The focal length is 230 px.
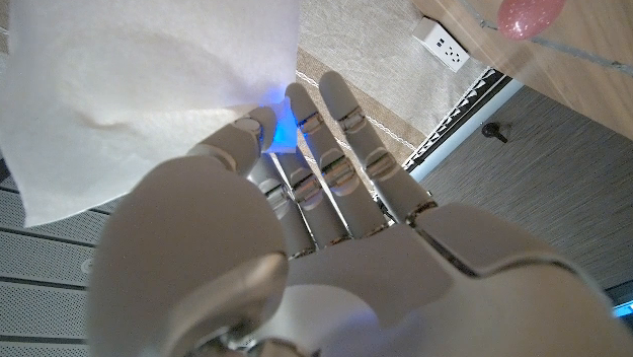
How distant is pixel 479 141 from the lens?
5.060ft

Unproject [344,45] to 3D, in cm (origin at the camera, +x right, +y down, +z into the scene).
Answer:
(7.4, -32.4, 60.8)

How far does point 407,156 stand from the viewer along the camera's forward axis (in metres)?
0.845

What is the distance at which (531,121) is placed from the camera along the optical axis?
134.8 centimetres

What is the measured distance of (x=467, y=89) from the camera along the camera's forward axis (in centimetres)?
70.6

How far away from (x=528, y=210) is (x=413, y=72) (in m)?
1.196

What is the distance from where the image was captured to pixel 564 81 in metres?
0.344

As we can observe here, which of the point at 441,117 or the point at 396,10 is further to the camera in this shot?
the point at 441,117

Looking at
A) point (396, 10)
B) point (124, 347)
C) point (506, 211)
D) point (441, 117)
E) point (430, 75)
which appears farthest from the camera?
point (506, 211)

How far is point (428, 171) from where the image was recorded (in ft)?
5.896

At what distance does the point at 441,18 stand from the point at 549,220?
1.317 metres

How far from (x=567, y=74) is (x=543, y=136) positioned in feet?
4.434

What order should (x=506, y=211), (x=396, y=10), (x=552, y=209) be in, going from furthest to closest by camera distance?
(x=506, y=211)
(x=552, y=209)
(x=396, y=10)

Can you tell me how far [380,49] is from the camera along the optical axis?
62.7 cm

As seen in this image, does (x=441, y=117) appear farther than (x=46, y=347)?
No

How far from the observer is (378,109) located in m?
0.726

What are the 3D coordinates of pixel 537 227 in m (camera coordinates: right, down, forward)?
(1.209, 0.249, 1.278)

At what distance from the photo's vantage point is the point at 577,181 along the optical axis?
118.3 cm

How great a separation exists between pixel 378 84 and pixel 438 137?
291 millimetres

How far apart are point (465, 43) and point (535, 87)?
0.177m

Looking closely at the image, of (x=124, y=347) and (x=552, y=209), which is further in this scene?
(x=552, y=209)

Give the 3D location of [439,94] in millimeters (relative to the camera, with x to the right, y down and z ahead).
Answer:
(382, -239, 724)

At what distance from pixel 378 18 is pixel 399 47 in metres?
0.094
